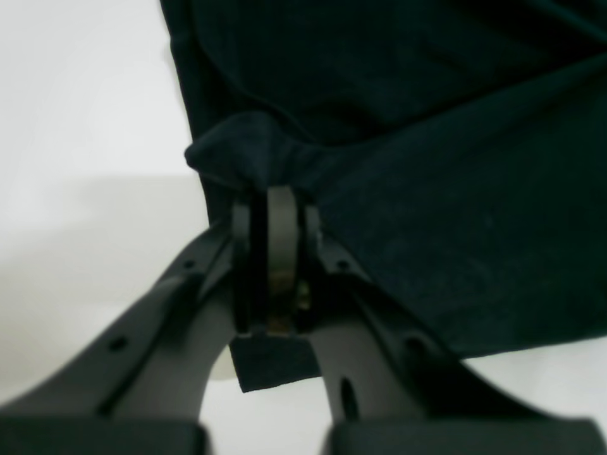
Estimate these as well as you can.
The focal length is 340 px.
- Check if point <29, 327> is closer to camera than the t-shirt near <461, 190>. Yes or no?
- No.
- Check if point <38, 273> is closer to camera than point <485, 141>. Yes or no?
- No.
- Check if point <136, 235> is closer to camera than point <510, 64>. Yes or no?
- No.
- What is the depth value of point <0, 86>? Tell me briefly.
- 19.9 cm.
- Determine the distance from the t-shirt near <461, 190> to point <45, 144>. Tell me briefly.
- roughly 23.8 cm
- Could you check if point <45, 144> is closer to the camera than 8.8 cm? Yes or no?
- No.
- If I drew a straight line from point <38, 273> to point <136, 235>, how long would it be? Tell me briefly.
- Estimated: 7.8 cm.
